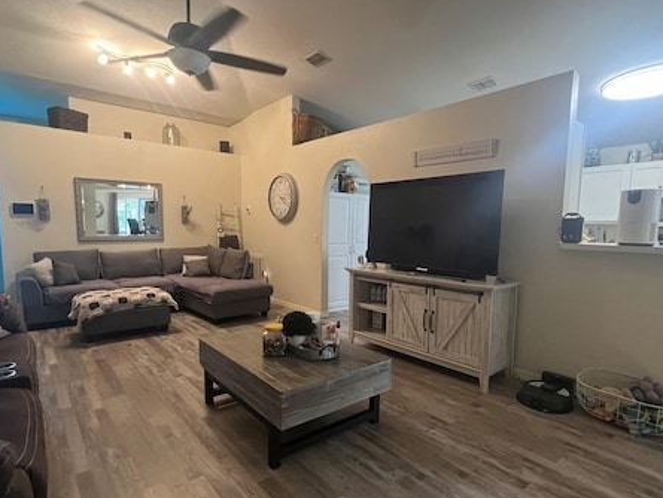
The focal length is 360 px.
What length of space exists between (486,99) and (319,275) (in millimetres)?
2946

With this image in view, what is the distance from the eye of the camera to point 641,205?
238 centimetres

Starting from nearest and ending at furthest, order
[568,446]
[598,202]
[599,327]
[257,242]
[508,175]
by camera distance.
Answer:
1. [568,446]
2. [599,327]
3. [508,175]
4. [598,202]
5. [257,242]

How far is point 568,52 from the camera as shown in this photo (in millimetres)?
3407

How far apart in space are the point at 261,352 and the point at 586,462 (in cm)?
197

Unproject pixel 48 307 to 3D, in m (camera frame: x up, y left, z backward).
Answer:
(-0.72, 3.36, -4.31)

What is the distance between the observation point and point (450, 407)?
8.12 ft

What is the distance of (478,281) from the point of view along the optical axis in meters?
2.91

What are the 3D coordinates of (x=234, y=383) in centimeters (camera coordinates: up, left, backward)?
(-83, 59, -215)

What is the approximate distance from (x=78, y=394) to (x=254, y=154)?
15.0 ft

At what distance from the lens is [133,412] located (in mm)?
2393

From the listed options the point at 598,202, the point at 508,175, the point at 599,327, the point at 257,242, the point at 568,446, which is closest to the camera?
the point at 568,446

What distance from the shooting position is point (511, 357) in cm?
299

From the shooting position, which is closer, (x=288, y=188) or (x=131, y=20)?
(x=131, y=20)

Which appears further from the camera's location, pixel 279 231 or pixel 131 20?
pixel 279 231

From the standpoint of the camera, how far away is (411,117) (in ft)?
12.5

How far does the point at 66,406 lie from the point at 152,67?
12.5 ft

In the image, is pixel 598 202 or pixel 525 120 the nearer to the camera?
pixel 525 120

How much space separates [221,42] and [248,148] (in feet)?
8.51

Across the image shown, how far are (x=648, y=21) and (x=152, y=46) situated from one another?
4703 millimetres

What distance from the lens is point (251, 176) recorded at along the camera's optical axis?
6.44 metres

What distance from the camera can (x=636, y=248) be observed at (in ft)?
7.57

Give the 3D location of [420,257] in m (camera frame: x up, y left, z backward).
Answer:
(-0.09, -0.84, -3.29)
